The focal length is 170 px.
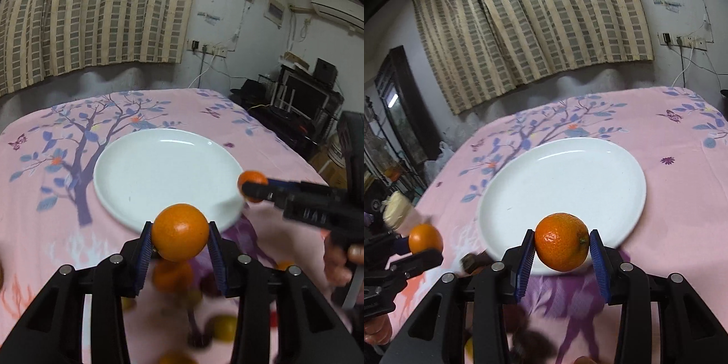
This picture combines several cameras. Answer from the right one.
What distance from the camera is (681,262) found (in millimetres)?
126

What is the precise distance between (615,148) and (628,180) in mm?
68

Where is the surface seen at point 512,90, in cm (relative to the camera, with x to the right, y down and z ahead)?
(-23.8, -61.8, 103.9)

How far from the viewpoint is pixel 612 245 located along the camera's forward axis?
15.4cm

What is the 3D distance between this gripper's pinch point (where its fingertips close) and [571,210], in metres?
0.116

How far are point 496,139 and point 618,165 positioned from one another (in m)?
0.413

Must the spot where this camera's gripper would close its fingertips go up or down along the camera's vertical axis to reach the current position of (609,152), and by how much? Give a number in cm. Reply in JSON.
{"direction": "up", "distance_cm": 9.3}

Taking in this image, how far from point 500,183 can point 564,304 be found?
0.234 meters

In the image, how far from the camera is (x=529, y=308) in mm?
161

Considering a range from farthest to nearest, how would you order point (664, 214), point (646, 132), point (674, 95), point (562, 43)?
point (562, 43), point (674, 95), point (646, 132), point (664, 214)

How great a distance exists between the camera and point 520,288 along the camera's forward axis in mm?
69

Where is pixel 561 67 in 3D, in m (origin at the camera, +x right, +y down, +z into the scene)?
(0.073, -0.669, 0.845)

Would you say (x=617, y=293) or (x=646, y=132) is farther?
(x=646, y=132)

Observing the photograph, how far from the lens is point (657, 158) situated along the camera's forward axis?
24.8cm

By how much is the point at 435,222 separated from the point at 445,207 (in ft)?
0.156

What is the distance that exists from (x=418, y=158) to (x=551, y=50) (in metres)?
1.603

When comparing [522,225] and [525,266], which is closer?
[525,266]

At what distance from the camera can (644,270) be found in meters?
0.143

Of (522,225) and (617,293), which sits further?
(522,225)

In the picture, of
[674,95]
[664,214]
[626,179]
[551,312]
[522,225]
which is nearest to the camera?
[551,312]

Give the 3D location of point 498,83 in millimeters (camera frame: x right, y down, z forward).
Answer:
(-290, -572, 858)

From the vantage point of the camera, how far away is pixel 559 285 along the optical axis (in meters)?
0.170

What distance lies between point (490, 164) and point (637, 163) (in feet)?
1.173

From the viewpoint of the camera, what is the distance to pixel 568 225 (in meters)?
0.110

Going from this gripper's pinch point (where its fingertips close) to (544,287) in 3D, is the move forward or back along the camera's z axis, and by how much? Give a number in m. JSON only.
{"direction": "forward", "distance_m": 0.048}

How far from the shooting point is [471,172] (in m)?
0.455

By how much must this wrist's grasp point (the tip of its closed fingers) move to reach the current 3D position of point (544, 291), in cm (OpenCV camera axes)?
(-1.8, 8.2, 4.4)
